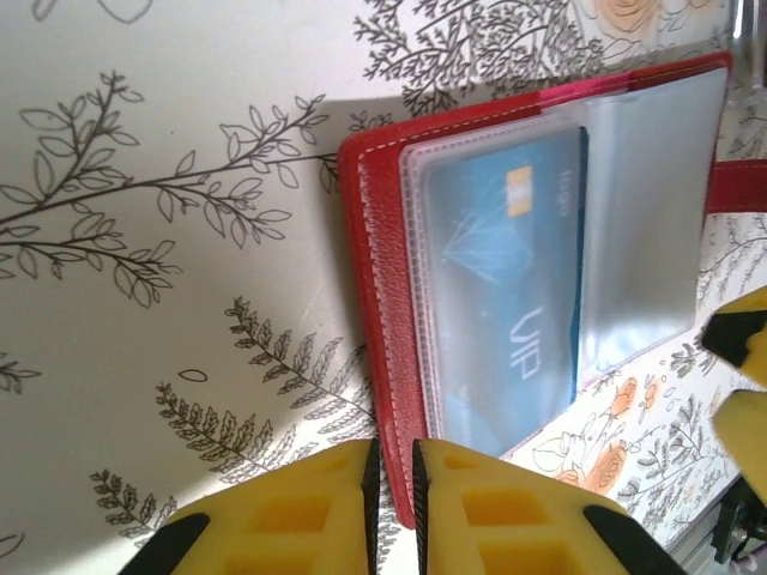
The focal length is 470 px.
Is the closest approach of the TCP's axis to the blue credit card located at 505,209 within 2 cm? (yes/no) No
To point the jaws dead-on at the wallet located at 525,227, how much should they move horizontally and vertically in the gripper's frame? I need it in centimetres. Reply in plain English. It's 3.1 cm right and 3.6 cm up in the gripper's frame.
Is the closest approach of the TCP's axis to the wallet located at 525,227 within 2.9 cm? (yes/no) No
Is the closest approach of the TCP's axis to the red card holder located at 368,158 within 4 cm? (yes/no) No
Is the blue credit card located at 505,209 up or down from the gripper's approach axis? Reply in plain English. Move up.
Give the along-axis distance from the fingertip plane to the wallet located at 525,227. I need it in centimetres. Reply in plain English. 3.9 cm.
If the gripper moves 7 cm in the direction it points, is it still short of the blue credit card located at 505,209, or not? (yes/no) No
